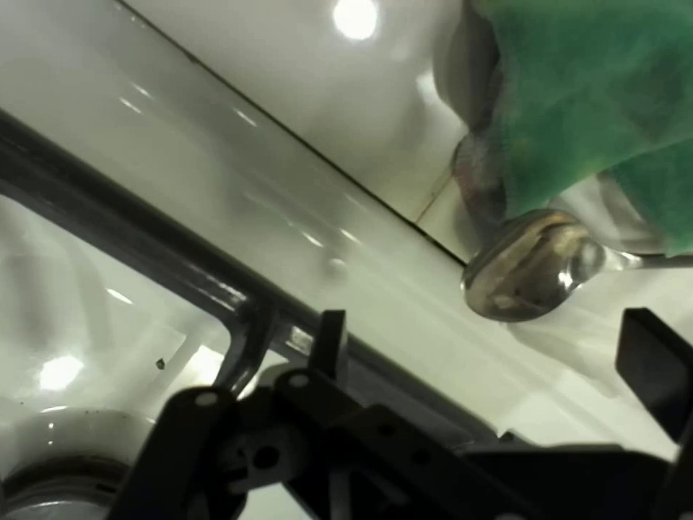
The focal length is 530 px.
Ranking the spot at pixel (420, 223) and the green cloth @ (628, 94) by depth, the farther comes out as the spot at pixel (420, 223).
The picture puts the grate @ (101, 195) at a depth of 6.5in.
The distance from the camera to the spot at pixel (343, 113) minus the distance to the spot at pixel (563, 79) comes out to 0.9in.
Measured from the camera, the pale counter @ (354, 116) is 6.7in away.
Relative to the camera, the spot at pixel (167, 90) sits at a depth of 6.3in.
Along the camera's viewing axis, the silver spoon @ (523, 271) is 7.1in out.
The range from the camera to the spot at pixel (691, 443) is 3.3in.
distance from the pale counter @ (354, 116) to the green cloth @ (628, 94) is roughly 3.2in
